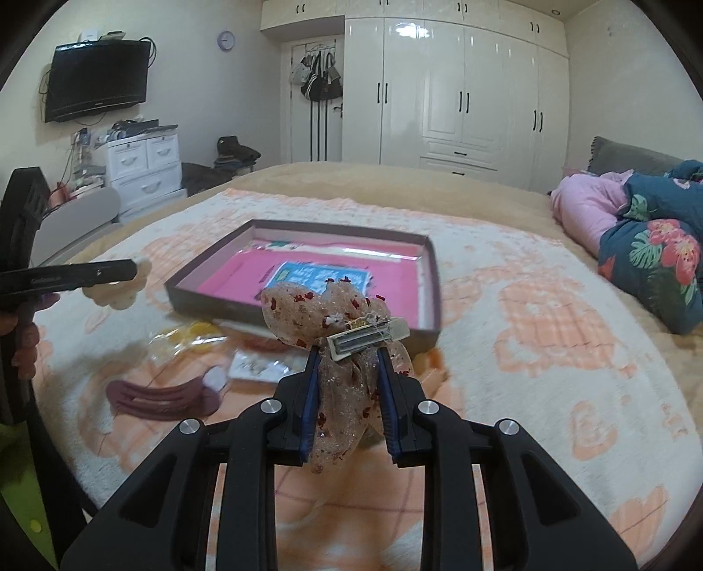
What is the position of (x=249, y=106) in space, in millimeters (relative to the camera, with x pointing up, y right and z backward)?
(1973, -1075, -2287)

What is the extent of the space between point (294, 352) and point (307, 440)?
164 mm

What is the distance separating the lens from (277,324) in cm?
13.1

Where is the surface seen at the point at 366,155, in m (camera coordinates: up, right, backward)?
(1.352, 0.175, -2.487)

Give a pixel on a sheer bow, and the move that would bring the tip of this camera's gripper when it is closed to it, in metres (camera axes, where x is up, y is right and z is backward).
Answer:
(325, 316), offset (0.023, -0.012, 0.002)

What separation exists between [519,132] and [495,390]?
281.5cm

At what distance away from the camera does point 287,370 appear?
208mm

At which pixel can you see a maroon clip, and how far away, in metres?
(163, 395), 0.169 metres

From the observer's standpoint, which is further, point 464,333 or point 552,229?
point 552,229

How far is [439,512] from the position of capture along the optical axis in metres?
0.039

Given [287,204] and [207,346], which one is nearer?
[207,346]

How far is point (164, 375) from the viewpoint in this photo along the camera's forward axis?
194 millimetres

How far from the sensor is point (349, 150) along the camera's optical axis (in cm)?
250.0

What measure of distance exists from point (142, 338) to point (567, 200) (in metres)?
1.068

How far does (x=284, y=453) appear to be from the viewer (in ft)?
0.202

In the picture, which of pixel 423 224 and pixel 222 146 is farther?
pixel 222 146

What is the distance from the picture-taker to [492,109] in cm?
188.6

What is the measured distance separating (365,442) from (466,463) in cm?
12.8

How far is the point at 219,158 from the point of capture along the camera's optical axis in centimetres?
208.0
